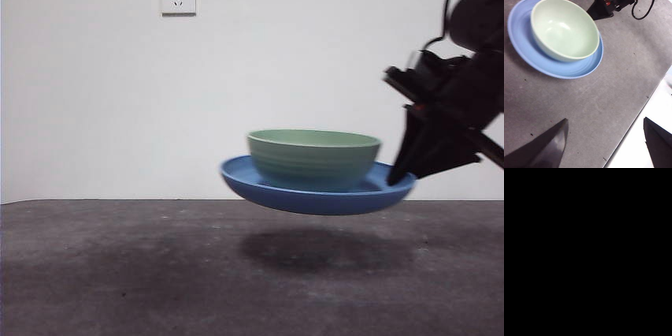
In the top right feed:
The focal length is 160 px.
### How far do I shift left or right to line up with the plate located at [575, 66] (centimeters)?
Left by 8.0 cm

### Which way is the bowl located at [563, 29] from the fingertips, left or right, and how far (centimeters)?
Left by 11.9 cm

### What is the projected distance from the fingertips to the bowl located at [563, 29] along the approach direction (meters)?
~0.362 m

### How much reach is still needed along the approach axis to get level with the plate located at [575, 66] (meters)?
~0.297 m

